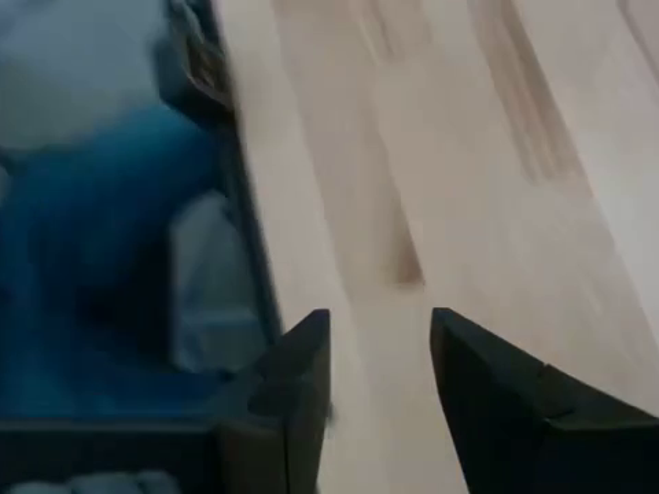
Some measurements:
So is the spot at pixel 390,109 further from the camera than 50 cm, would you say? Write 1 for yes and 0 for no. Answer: 0
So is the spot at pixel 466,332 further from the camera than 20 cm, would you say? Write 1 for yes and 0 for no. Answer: 0
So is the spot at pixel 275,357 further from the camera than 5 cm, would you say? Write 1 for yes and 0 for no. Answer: 1
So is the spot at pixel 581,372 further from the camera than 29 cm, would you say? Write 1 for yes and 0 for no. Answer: 0
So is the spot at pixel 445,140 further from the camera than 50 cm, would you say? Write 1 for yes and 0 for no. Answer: 0
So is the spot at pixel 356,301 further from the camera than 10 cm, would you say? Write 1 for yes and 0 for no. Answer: 1
